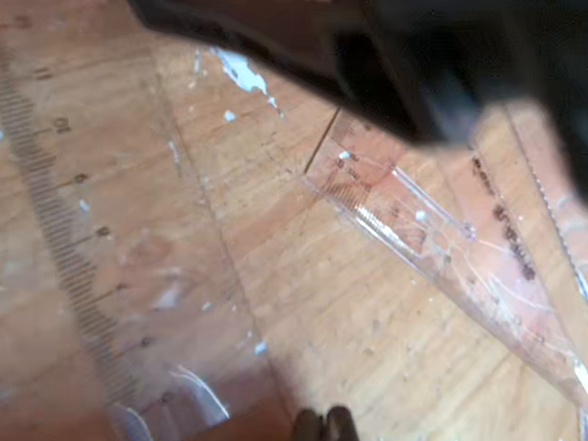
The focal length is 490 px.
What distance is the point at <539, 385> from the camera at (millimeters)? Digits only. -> 144
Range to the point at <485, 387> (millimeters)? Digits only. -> 134
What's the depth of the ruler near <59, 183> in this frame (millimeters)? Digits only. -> 91
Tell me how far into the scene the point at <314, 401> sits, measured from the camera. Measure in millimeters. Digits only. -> 109
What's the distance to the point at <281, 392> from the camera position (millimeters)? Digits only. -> 106
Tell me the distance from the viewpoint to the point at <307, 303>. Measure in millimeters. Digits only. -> 112
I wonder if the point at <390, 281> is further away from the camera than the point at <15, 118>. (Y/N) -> Y
